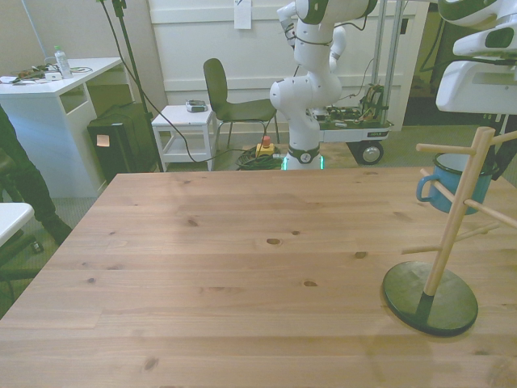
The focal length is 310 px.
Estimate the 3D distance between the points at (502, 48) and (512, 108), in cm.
8.8
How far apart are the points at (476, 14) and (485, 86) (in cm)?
11.6
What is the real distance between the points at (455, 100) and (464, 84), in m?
0.023
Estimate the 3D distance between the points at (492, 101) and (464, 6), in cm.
14.7
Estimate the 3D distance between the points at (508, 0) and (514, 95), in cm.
12.5
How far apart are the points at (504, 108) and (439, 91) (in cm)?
8.8
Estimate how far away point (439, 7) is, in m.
0.493
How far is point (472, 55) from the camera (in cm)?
41.9
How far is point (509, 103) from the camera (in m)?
0.439
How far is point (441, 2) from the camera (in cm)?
48.5
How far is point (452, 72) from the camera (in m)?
0.440
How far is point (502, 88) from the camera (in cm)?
43.4
